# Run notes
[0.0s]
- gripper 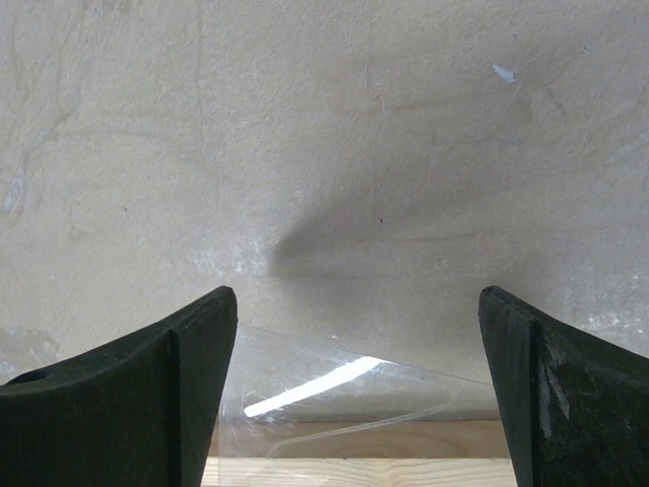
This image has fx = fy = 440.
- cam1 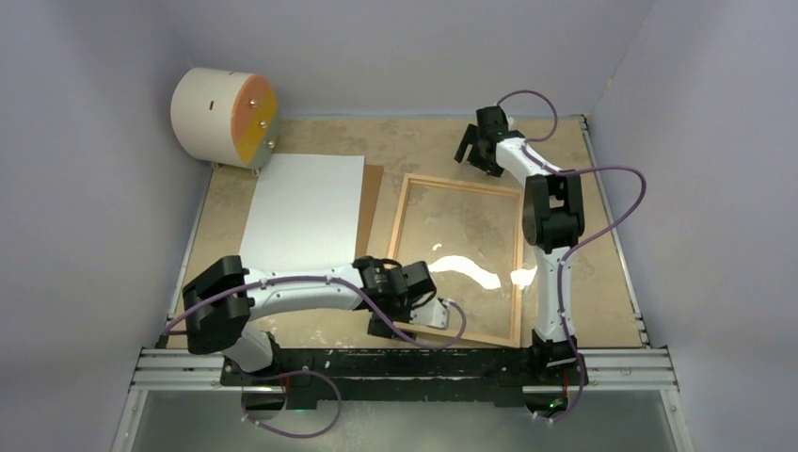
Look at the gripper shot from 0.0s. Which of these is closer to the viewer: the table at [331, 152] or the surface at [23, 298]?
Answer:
The table at [331, 152]
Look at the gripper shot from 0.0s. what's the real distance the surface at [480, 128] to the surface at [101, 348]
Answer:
11.8 cm
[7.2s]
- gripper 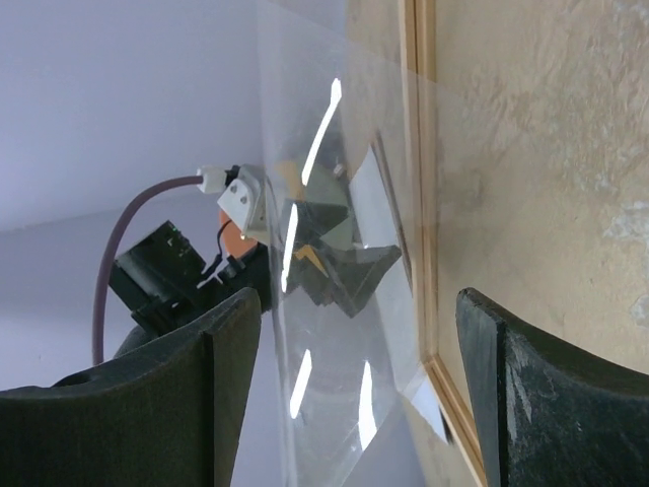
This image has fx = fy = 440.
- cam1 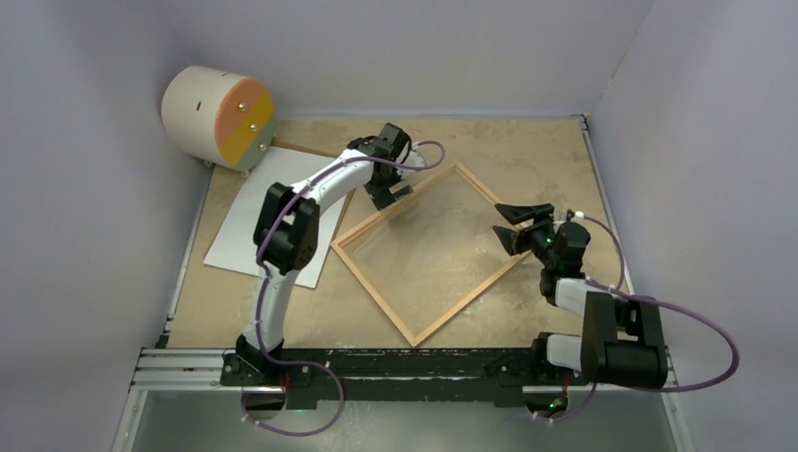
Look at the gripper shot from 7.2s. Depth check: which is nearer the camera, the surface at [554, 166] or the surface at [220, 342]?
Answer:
The surface at [220, 342]
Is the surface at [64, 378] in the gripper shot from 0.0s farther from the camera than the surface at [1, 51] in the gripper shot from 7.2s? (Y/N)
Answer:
N
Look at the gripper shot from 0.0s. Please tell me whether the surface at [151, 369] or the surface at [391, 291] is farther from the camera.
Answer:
The surface at [391, 291]
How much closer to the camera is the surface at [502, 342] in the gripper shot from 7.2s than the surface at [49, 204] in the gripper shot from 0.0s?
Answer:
8.9 cm
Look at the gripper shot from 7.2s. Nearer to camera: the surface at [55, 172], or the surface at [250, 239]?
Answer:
The surface at [250, 239]
